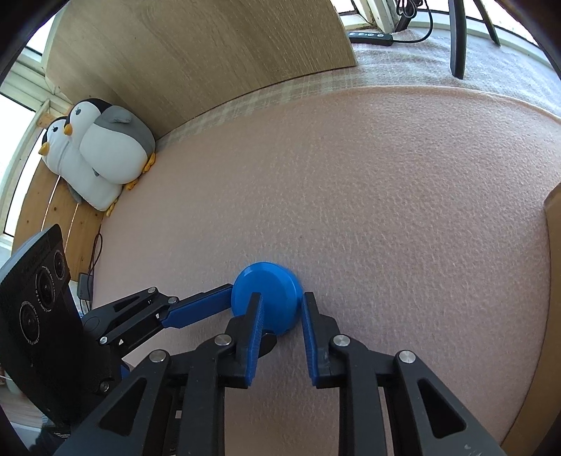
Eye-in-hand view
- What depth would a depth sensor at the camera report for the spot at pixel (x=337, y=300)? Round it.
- 12cm
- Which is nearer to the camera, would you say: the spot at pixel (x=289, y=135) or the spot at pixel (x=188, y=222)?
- the spot at pixel (x=289, y=135)
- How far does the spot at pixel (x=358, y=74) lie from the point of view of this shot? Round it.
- 16cm
